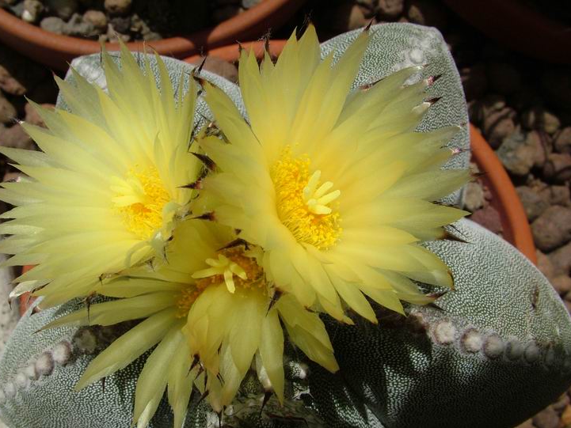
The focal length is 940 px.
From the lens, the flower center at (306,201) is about 0.185 m away.
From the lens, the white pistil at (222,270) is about 0.174 m away.
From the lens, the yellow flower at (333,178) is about 0.188 m away.
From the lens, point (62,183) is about 0.184 m away.
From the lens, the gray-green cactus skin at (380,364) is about 0.213 m away.
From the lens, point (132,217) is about 0.187 m away.
